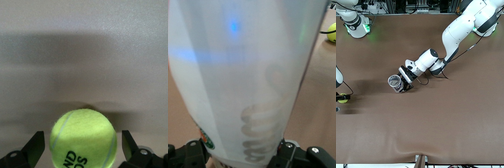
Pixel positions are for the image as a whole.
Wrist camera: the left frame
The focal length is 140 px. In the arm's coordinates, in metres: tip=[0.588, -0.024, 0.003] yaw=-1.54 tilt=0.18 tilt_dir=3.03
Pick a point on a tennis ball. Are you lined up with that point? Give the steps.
Tennis ball: pixel (83, 138)
Spot straight below the gripper: (83, 131)
Error right in the picture ≈ 0.004 m
Error up in the picture ≈ 0.029 m, ignoring height (the point only appears below the landing spot because of the viewpoint)
Picture right, in the arm's axes = (cos(yaw), sin(yaw)) = (cos(-1.54), sin(-1.54)) = (0.031, -1.000)
Picture up, in the arm's axes = (-sin(yaw), cos(yaw)) = (1.000, 0.031)
Move = error right · picture right + error up · picture up = 0.004 · (0.031, -1.000) + 0.029 · (1.000, 0.031) = (0.029, -0.003) m
Target = tip + move = (0.588, -0.024) + (0.029, -0.003) = (0.617, -0.027) m
Distance to move = √(0.029² + (-0.003)²) = 0.029 m
Lined up (within 0.02 m)? 0.029 ≥ 0.02, so no
